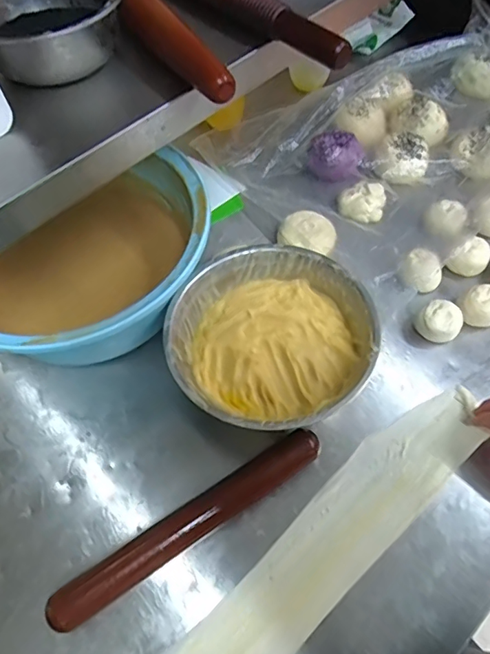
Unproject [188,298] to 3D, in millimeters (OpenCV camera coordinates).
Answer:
(-73, -37, 648)

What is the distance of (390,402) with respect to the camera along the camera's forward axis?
637 millimetres

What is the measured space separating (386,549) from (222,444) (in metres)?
0.217

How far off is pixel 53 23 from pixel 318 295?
1.512 feet

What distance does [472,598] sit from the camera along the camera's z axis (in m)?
0.503

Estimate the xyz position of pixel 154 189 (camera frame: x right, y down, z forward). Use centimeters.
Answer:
(-13.7, -20.7, 75.6)

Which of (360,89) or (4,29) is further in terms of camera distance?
(360,89)

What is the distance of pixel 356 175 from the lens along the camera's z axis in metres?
0.800

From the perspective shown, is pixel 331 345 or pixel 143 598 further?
pixel 331 345

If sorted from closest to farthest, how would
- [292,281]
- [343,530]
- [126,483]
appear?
1. [343,530]
2. [126,483]
3. [292,281]

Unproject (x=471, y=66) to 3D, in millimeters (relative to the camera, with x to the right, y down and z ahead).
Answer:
(429, -493, 948)

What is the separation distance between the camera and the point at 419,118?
851 mm

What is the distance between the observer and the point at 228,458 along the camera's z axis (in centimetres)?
61.1

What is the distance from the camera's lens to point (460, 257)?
0.679m

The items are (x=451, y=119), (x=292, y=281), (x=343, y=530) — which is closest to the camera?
(x=343, y=530)

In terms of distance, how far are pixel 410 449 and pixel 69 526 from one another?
0.401 metres

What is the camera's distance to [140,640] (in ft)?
1.643

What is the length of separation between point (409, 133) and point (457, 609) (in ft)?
2.269

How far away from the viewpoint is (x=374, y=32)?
1038mm

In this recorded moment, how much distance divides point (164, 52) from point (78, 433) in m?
0.443

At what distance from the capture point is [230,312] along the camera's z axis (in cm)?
66.0

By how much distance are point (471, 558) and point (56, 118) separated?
64.3 centimetres

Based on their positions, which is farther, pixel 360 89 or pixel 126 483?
pixel 360 89
